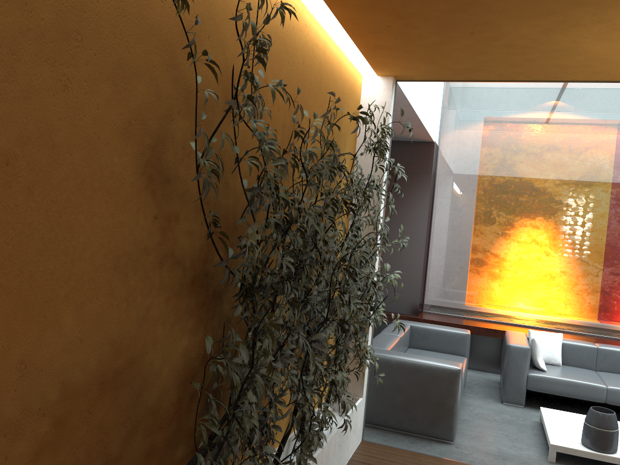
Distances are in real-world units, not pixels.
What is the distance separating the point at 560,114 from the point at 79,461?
24.0 ft

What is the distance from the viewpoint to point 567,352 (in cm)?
620

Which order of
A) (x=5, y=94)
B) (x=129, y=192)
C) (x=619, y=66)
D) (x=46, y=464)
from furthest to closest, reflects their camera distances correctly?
(x=619, y=66) → (x=129, y=192) → (x=46, y=464) → (x=5, y=94)

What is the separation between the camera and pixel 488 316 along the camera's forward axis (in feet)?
24.7

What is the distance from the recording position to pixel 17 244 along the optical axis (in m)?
1.34

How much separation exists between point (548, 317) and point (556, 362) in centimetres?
129

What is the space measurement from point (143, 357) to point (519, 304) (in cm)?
653

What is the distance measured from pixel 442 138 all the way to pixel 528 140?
1161 mm

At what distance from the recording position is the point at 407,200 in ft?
24.3

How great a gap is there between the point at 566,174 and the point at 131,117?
6.83 metres

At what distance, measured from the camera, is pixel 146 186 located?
5.94 ft

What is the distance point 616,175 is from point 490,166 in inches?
61.8

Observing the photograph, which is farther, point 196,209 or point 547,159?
point 547,159

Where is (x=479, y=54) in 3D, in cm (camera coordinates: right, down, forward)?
(113, -119, 358)

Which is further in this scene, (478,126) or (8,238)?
(478,126)

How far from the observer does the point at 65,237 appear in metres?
1.48

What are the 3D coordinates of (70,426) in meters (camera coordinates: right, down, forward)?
(-0.70, 0.57, 1.57)

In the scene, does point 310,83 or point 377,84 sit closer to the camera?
point 310,83

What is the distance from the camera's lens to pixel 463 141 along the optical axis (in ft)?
25.1

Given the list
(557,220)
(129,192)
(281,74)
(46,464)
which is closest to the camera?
(46,464)

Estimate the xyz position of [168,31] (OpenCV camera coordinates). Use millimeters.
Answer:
(-485, -691, 1843)

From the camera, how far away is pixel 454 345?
6244 mm

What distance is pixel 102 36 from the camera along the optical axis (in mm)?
1545
